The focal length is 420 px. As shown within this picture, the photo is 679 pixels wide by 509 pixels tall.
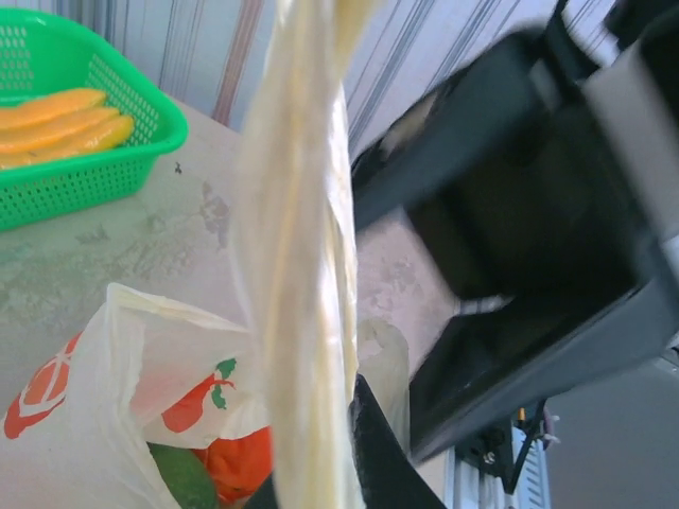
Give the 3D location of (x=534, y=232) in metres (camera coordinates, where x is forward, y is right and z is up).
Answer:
(0.126, 0.061, 0.006)

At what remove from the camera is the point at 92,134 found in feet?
1.463

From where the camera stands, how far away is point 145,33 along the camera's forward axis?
67.4cm

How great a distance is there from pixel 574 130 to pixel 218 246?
0.434m

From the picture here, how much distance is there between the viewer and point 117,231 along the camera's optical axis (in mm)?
445

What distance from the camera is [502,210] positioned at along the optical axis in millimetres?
131

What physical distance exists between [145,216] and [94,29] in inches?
16.76

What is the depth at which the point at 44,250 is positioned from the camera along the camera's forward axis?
0.393 meters

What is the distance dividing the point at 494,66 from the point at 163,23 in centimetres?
71.0

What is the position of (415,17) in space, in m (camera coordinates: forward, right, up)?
(0.570, 0.111, 0.325)

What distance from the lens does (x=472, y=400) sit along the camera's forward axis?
95 mm

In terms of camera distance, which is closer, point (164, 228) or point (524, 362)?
point (524, 362)

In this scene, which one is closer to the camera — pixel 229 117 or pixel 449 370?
pixel 449 370

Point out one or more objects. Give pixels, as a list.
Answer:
- twisted handle strip (302, 233)

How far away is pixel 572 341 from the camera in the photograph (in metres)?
0.100

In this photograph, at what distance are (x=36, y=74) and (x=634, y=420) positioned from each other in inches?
37.18

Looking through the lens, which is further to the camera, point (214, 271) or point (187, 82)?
point (187, 82)

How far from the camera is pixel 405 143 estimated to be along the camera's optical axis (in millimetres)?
102
